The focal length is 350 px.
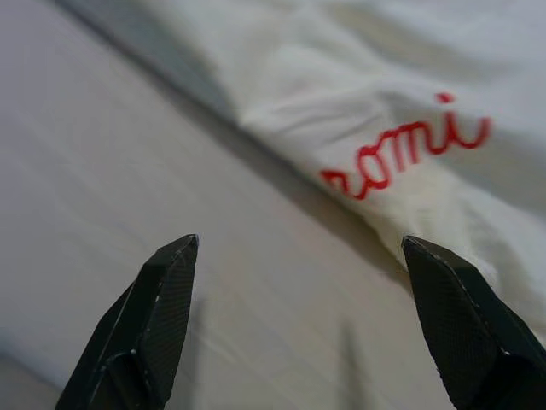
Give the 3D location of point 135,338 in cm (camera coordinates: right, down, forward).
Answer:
(-2.6, 2.6, 6.7)

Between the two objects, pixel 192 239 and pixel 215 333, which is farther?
pixel 215 333

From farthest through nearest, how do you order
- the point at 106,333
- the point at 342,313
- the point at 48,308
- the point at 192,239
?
the point at 342,313 > the point at 48,308 > the point at 192,239 > the point at 106,333

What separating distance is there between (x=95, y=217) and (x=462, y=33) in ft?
0.645

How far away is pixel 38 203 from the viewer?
0.511 feet

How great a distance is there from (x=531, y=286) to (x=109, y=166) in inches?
8.12

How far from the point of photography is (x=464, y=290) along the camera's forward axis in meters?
0.077

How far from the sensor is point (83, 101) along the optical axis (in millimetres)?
169

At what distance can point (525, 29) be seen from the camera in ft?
0.602

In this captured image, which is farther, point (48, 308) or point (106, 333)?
point (48, 308)

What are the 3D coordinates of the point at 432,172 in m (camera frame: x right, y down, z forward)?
(0.075, -0.014, 0.167)

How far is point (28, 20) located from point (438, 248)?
0.206 metres

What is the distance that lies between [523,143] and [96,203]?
0.197m

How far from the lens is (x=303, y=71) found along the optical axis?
0.163m

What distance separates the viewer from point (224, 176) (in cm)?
17.8

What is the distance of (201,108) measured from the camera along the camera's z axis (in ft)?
0.594

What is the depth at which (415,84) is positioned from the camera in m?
0.166

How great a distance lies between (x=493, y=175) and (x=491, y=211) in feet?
0.057

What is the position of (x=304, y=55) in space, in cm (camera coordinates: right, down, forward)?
(1.4, -6.9, 16.4)

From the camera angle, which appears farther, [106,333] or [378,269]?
[378,269]

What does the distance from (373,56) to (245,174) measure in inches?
3.34

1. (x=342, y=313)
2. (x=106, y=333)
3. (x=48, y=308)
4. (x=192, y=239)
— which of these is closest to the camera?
(x=106, y=333)

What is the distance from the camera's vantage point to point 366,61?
168mm
